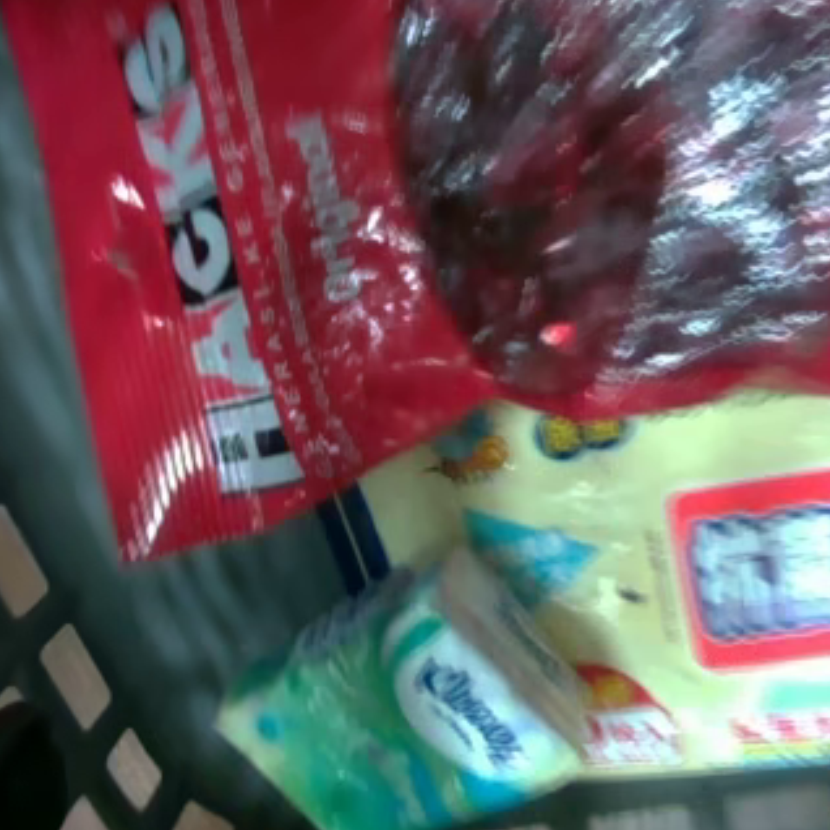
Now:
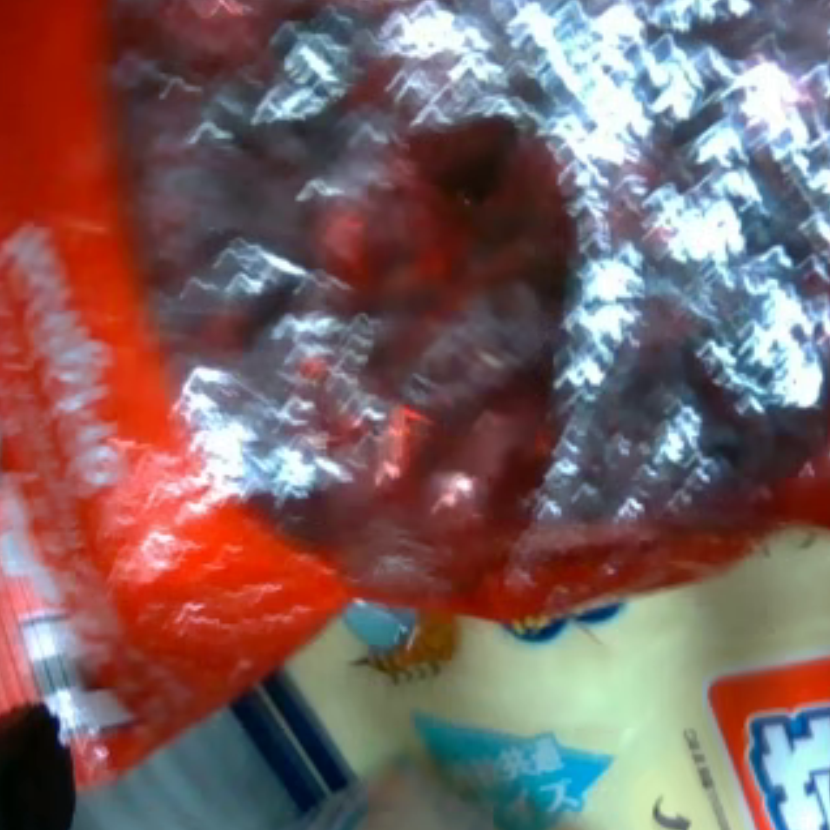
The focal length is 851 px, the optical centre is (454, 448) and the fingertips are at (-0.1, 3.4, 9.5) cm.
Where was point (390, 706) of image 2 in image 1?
[447, 503]
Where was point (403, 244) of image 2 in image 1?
[554, 172]
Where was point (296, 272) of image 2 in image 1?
[488, 179]
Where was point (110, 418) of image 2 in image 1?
[354, 255]
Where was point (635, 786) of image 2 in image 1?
[608, 569]
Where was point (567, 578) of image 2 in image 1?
[628, 393]
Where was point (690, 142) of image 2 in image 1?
[739, 140]
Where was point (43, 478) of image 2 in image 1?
[276, 294]
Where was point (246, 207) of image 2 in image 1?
[469, 131]
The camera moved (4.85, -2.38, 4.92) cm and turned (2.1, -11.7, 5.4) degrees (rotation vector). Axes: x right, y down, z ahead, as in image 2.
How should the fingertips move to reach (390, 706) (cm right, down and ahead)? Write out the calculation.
In image 1: (447, 503)
Lens distortion: small
With the camera's turn undone = (447, 503) rotated by (-2.1, 11.7, -5.4) degrees = (630, 528)
Disparity in x = 630 − 390 = 240 px
Pixels from centre = 630 − 454 = 176 px
Depth = (focal length × move right − pixels from centre × move ahead) ÷ disparity = (851 × 4.85 − 176 × 4.92) ÷ 240 = (4127.35 − 865.92) ÷ 240 = 3261.43 ÷ 240 = 13.6 cm
Right of the camera = (x − centre x) × depth ÷ focal length = (390 − 454) × 13.6 ÷ 851 = -1.0 cm
Down from the camera = (y − centre y) × depth ÷ focal length = (706 − 448) × 13.6 ÷ 851 = 4.1 cm
From the fingertips = (right, down, depth) − fingertips = (-1.0, 4.1, 13.6) − (-0.1, 3.4, 9.5) = (-0.9, 0.7, 4.1) cm
Between the fingers? no
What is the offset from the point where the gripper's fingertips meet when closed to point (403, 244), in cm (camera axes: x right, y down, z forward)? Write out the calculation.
In image 1: (554, 172)
Lens distortion: small
With the camera's turn undone = (554, 172) rotated by (-2.1, 11.7, -5.4) degrees = (708, 178)
Disparity in x = 708 − 403 = 305 px
Pixels from centre = 708 − 454 = 254 px
Depth = (focal length × move right − pixels from centre × move ahead) ÷ disparity = (851 × 4.85 − 254 × 4.92) ÷ 305 = (4127.35 − 1249.68) ÷ 305 = 2877.67 ÷ 305 = 9.4 cm
Right of the camera = (x − centre x) × depth ÷ focal length = (403 − 454) × 9.4 ÷ 851 = -0.6 cm
Down from the camera = (y − centre y) × depth ÷ focal length = (244 − 448) × 9.4 ÷ 851 = -2.3 cm
From the fingertips = (right, down, depth) − fingertips = (-0.6, -2.3, 9.4) − (-0.1, 3.4, 9.5) = (-0.5, -5.7, -0.1) cm
Between the fingers? no
